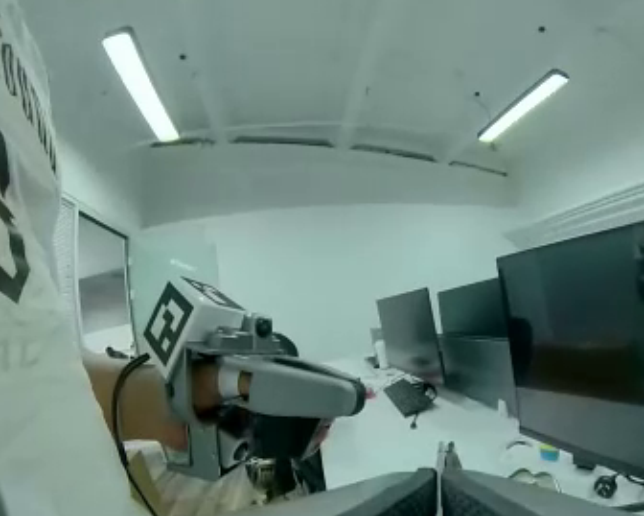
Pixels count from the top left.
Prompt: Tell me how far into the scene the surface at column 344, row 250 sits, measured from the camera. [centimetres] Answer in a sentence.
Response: In this image, the depth of the surface at column 344, row 250 is roughly 363.7 cm.

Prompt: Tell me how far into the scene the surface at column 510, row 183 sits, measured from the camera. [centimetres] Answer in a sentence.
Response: In this image, the depth of the surface at column 510, row 183 is roughly 409.8 cm.

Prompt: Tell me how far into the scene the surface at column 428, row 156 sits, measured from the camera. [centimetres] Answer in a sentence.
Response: In this image, the depth of the surface at column 428, row 156 is roughly 418.8 cm.

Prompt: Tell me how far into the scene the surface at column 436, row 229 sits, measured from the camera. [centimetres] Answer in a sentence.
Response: In this image, the depth of the surface at column 436, row 229 is roughly 378.2 cm.

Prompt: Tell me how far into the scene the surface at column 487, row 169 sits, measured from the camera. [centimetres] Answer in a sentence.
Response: In this image, the depth of the surface at column 487, row 169 is roughly 415.6 cm.

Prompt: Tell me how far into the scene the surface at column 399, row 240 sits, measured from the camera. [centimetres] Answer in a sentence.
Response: In this image, the depth of the surface at column 399, row 240 is roughly 369.8 cm.

